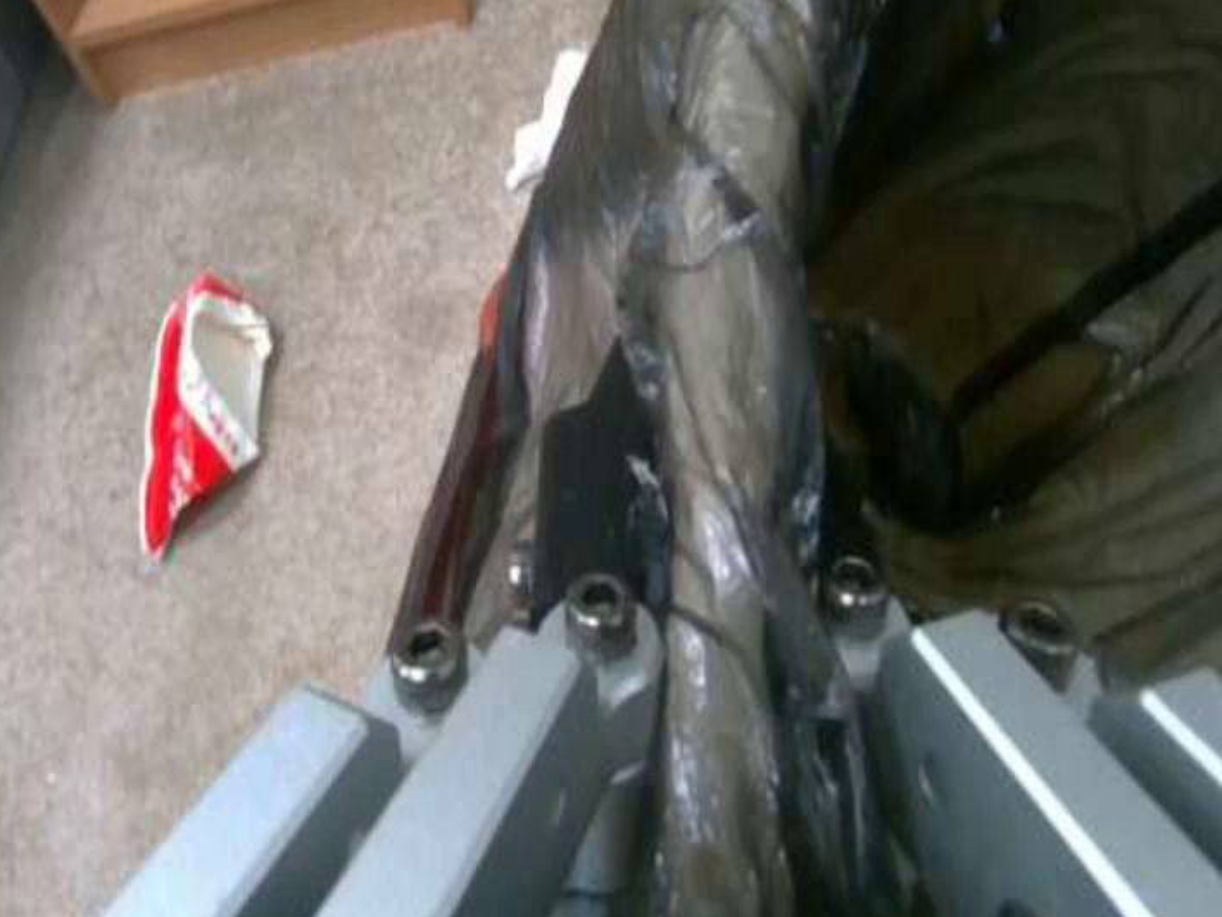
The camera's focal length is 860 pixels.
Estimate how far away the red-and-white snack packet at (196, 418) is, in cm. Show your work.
Real size ≈ 7.8 cm
Edge pixels: (150, 412), (256, 426)
Size in the image = √((256 - 150)² + (426 - 412)²) = 107 px
Depth = focal length · real size / size in the image = 860 · 7.8 / 107 = 62.7 cm
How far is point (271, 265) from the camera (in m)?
0.72
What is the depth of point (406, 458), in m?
0.61
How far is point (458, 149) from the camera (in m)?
0.73
